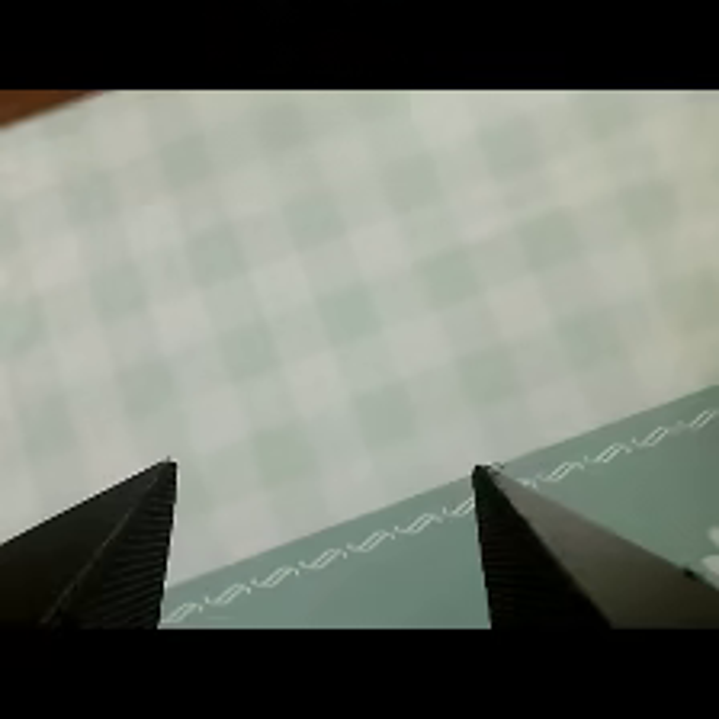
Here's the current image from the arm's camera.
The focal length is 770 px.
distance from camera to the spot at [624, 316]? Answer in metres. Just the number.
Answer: 0.542
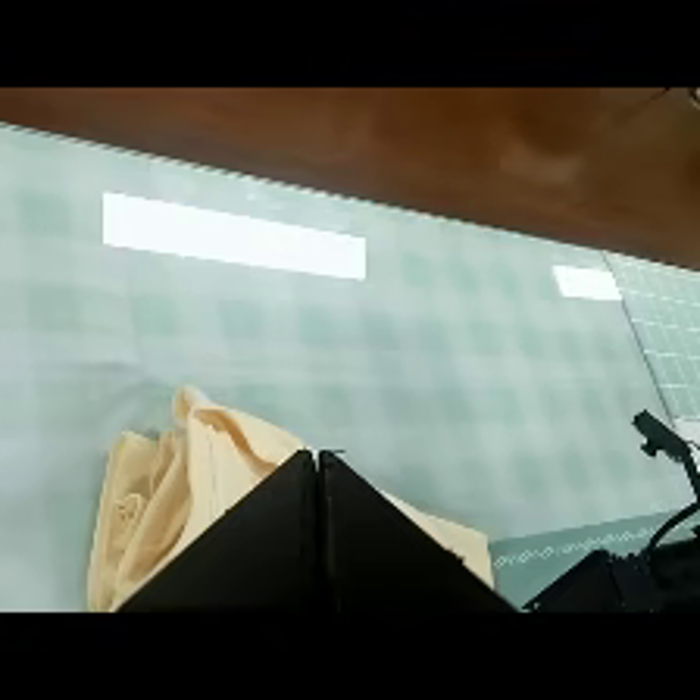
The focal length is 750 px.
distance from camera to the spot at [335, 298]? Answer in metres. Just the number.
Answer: 0.699
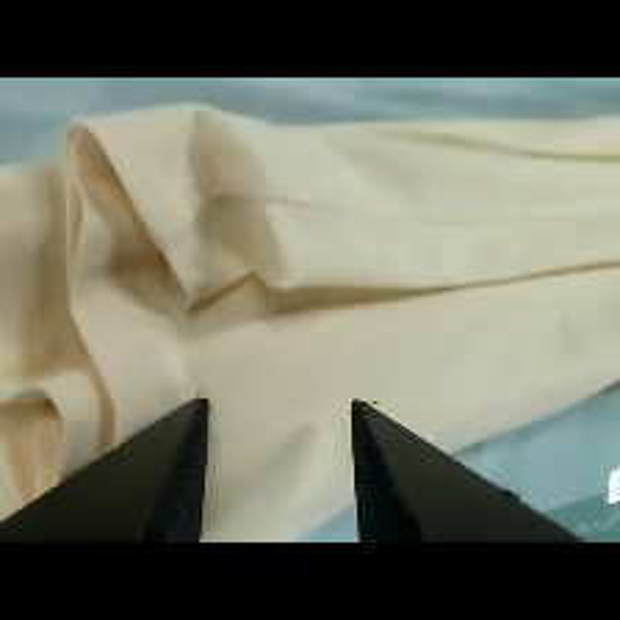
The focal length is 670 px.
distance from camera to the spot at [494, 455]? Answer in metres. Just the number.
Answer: 0.283
